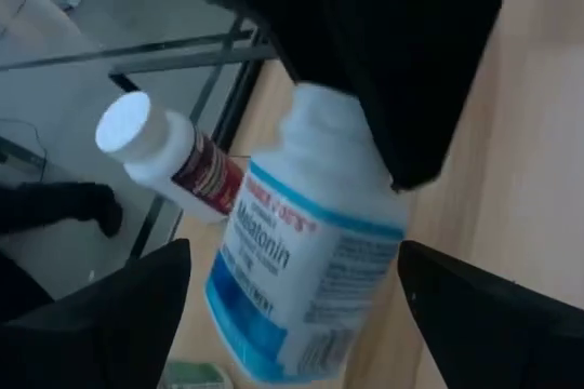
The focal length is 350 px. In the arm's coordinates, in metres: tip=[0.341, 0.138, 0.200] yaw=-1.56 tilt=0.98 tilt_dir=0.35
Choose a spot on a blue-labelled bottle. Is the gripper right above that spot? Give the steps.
Blue-labelled bottle: at (294, 269)
Spot straight below the gripper: (302, 258)
Error right in the picture ≈ 0.005 m, ignoring height (the point only appears left of the landing spot because of the viewpoint)
Error up in the picture ≈ -0.011 m
Picture right, in the arm's axes = (cos(yaw), sin(yaw)) = (cos(-1.56), sin(-1.56)) = (0.011, -1.000)
Picture up, in the arm's axes = (-sin(yaw), cos(yaw)) = (1.000, 0.011)
Move = error right × picture right + error up × picture up = 0.005 × (0.011, -1.000) + (-0.011) × (1.000, 0.011) = (-0.011, -0.005) m
Goal = tip + move = (0.341, 0.138) + (-0.011, -0.005) = (0.330, 0.133) m
Distance to move = √((-0.011)² + (-0.005)²) = 0.012 m
Lined up (within 0.02 m)? 0.012 < 0.02, so yes
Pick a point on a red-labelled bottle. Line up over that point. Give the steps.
Red-labelled bottle: at (171, 157)
Spot straight below the gripper: (302, 258)
Error right in the picture ≈ -0.118 m
Error up in the picture ≈ 0.117 m
Picture right, in the arm's axes = (cos(yaw), sin(yaw)) = (cos(-1.56), sin(-1.56)) = (0.011, -1.000)
Picture up, in the arm's axes = (-sin(yaw), cos(yaw)) = (1.000, 0.011)
Move = error right × picture right + error up × picture up = -0.118 × (0.011, -1.000) + 0.117 × (1.000, 0.011) = (0.116, 0.119) m
Goal = tip + move = (0.341, 0.138) + (0.116, 0.119) = (0.457, 0.257) m
Distance to move = √(0.116² + 0.119²) = 0.166 m
Already lined up (within 0.02 m)? 0.166 ≥ 0.02, so no
